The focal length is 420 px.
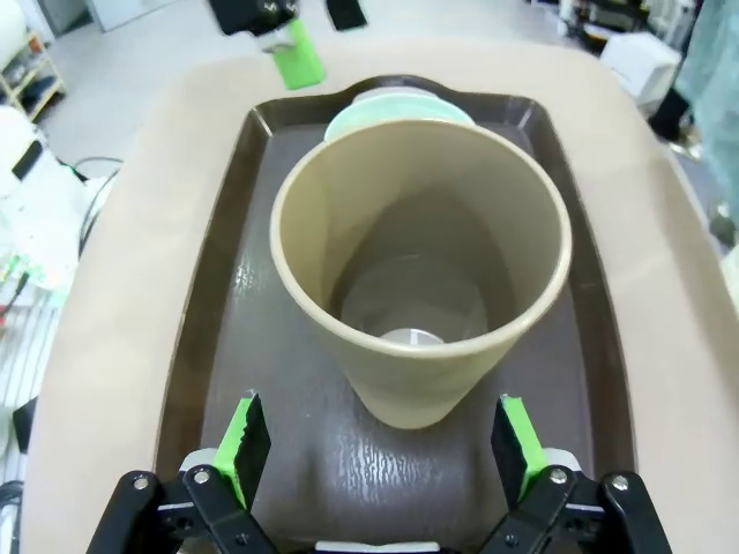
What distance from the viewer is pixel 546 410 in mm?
233

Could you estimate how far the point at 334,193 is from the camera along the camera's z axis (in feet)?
0.46

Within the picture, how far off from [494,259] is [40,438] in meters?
0.35

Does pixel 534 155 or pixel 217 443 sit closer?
pixel 217 443

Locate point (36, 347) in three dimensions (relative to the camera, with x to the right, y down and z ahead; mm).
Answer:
(-469, 86, 442)

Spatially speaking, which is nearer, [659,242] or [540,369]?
[540,369]

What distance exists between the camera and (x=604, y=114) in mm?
377

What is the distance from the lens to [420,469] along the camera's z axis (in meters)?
0.22

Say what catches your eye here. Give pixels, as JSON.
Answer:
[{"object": "cup", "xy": [422, 290]}]

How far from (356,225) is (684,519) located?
275 millimetres

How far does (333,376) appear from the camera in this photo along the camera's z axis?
25.5 cm

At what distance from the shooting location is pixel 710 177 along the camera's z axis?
1.49 m

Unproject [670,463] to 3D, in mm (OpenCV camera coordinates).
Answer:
(194, 116, 209)

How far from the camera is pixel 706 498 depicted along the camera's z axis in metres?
0.19

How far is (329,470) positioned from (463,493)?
7.8cm

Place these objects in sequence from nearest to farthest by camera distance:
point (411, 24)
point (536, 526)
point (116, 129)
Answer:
point (536, 526)
point (116, 129)
point (411, 24)

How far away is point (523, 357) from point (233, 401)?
0.611 ft

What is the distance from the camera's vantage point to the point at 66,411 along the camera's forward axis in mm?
255
